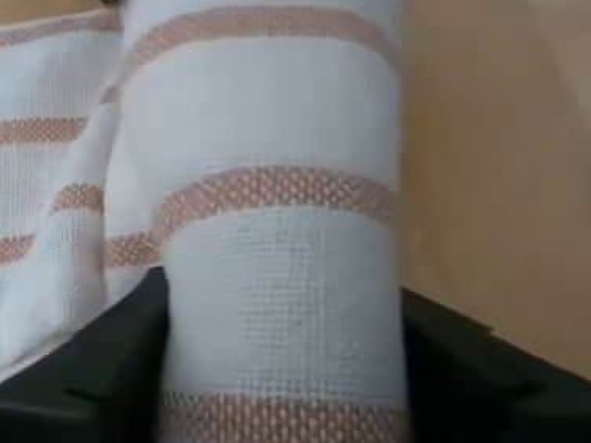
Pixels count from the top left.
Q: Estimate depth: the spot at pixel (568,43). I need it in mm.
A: 163 millimeters
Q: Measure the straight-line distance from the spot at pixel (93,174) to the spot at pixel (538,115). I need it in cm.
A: 12.3 centimeters
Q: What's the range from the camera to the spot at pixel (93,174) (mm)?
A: 128 millimeters
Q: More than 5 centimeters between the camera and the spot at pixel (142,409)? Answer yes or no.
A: yes
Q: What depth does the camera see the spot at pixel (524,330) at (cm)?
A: 12.8 centimeters
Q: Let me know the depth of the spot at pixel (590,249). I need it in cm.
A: 13.7 centimeters
